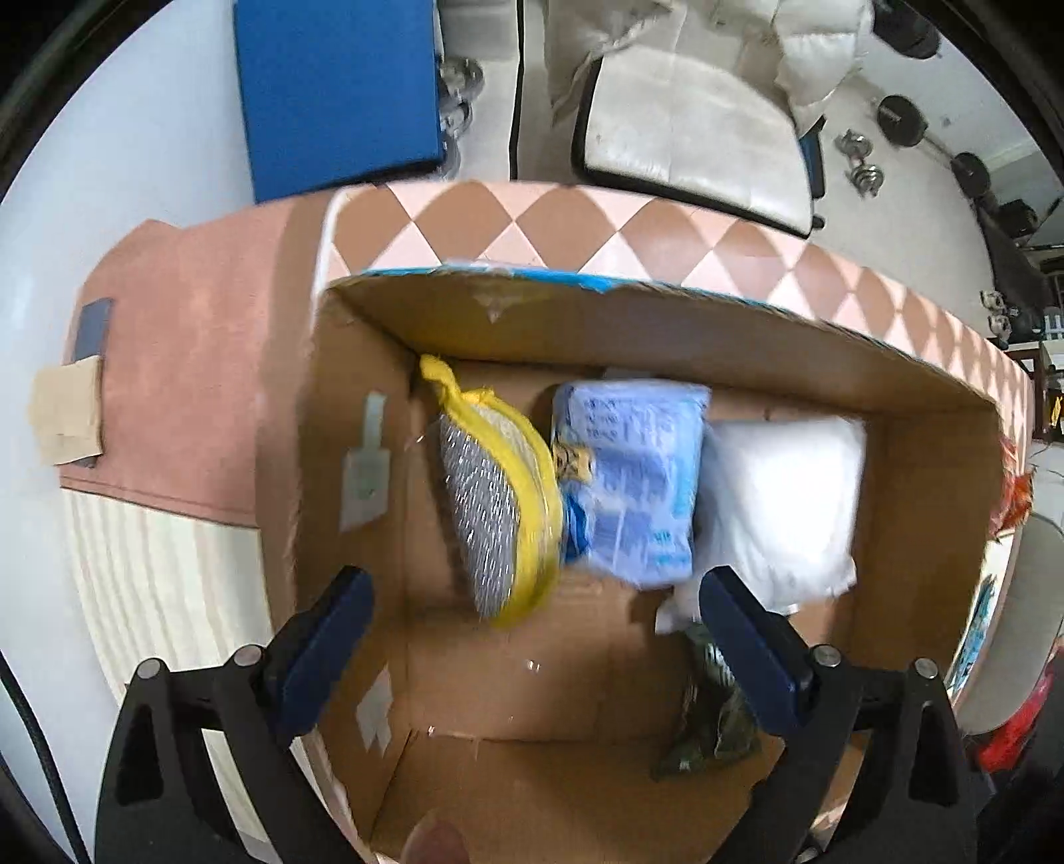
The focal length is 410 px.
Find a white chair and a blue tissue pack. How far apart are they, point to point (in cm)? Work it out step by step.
White chair: pixel (692, 127), depth ≈ 49.4 cm
Blue tissue pack: pixel (632, 479), depth ≈ 17.4 cm
Offset across the image ≈ 60.4 cm
Depth offset = 49.4 - 17.4 = 32.0 cm
Total distance = sqrt(offset across the image^2 + depth offset^2) = sqrt(60.4^2 + 32.0^2) = 68.4 cm
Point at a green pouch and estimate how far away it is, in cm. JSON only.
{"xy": [715, 718], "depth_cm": 17.6}
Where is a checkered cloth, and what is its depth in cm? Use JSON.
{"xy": [599, 220], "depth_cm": 21.5}
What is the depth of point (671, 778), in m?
0.168
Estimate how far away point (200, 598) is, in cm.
23.1
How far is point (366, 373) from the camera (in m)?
0.151
